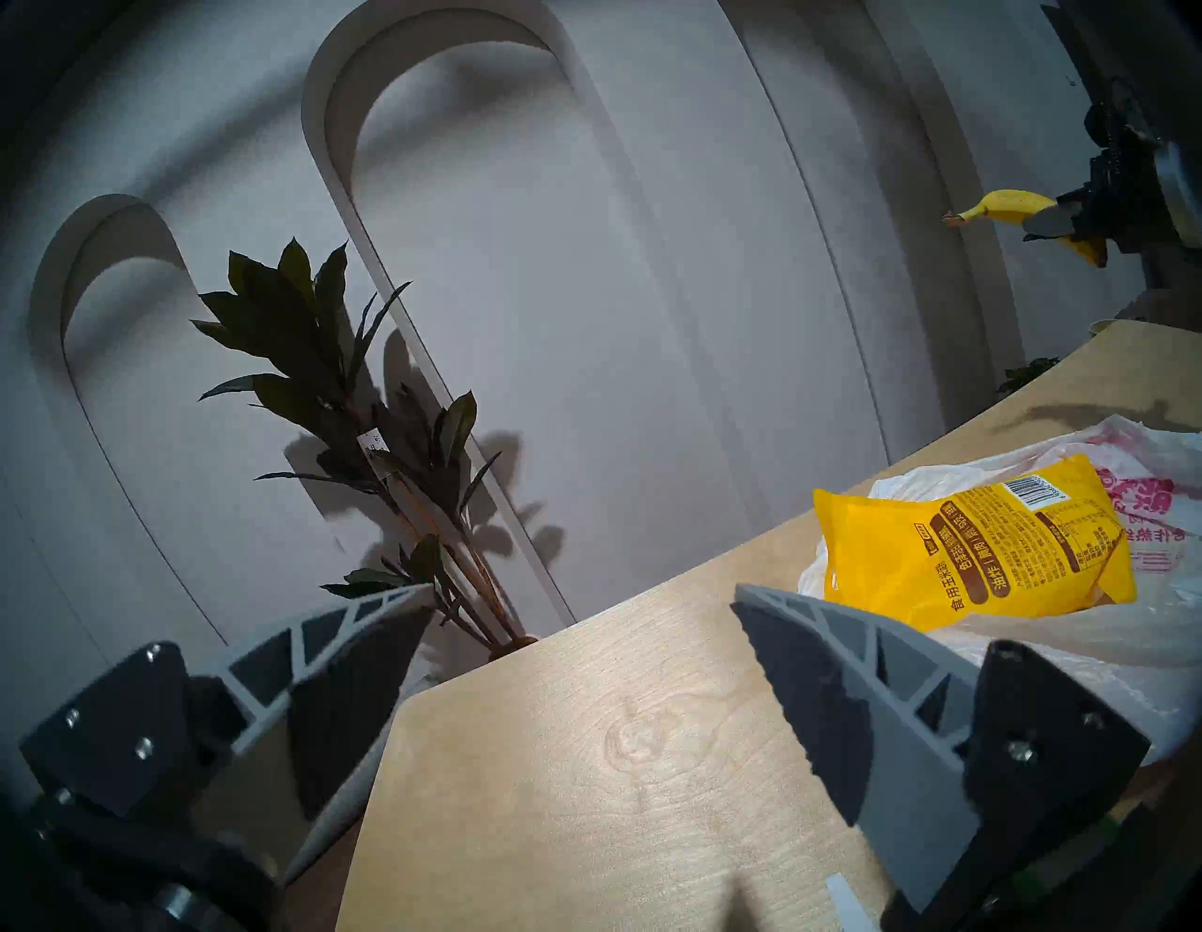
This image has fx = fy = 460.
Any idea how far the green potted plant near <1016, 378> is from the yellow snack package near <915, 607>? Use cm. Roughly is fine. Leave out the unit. 180
